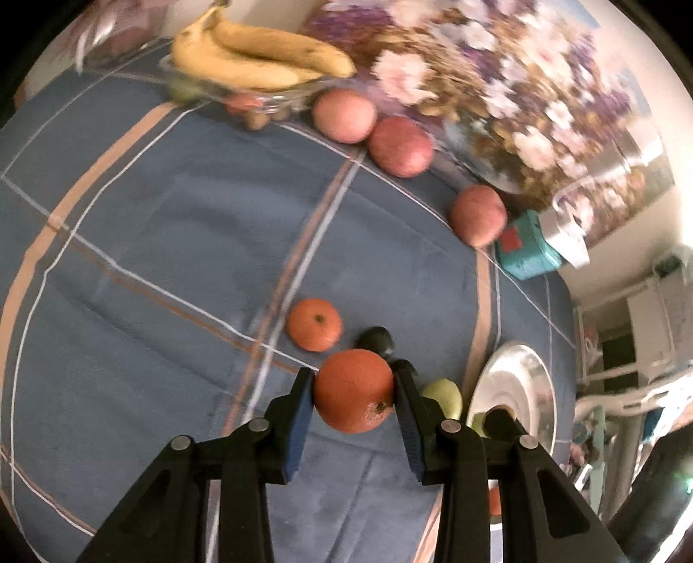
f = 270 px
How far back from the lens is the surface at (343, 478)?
16.9cm
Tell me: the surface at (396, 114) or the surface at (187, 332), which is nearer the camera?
the surface at (187, 332)
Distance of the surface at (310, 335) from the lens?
16.9cm
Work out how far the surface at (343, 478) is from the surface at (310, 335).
11.2cm
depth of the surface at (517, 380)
29.4cm
